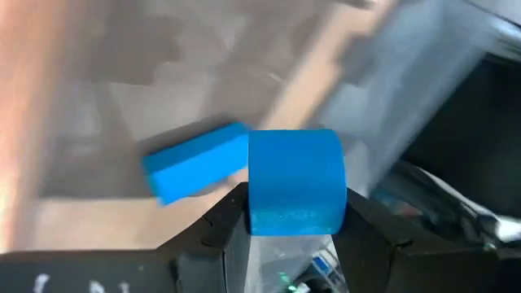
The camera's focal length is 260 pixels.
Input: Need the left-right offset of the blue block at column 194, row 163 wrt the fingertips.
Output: left 4.4 cm
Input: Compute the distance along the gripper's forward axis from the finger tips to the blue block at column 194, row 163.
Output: 2.4 cm
